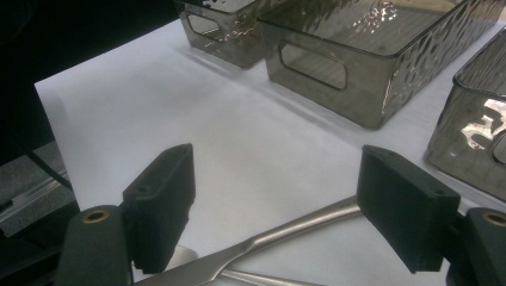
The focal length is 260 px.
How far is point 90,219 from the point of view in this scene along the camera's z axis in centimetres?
6.5

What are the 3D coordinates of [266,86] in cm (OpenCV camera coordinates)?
(1.7, -6.9, 31.8)

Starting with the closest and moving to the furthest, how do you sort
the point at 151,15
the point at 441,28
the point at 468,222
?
the point at 468,222, the point at 441,28, the point at 151,15

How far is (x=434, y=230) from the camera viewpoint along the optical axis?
68 mm

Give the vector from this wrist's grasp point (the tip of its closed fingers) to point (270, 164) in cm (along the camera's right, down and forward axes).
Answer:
(0.7, 1.3, 12.1)

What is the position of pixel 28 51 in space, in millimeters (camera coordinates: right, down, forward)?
(-778, -316, 892)

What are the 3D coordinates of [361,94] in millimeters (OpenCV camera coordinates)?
(93, -41, 219)

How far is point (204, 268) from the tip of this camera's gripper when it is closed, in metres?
0.11

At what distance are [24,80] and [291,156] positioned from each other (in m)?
1.15

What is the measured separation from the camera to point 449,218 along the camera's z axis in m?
0.07

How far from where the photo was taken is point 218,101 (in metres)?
0.32

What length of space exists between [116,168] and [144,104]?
4.19 inches

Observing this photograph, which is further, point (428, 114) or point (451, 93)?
point (428, 114)

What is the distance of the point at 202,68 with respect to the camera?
37.6 cm

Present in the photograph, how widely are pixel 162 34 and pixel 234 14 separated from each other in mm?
249

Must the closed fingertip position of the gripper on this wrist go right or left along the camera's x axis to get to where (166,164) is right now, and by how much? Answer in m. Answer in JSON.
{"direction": "left", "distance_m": 0.036}

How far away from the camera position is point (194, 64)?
1.273 feet

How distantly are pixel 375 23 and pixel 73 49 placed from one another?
38.13 inches

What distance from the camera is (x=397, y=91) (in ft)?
0.72

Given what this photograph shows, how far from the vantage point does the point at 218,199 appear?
21.9cm

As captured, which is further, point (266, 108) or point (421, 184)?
point (266, 108)

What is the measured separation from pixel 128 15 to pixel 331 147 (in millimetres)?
892

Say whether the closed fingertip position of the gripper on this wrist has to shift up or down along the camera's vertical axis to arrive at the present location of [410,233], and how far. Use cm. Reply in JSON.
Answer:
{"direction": "down", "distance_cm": 1.9}

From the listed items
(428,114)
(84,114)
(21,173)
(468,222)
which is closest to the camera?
(468,222)

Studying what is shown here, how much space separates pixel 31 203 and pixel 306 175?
1402 mm

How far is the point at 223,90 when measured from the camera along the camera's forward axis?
1.080 ft

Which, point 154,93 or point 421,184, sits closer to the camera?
point 421,184
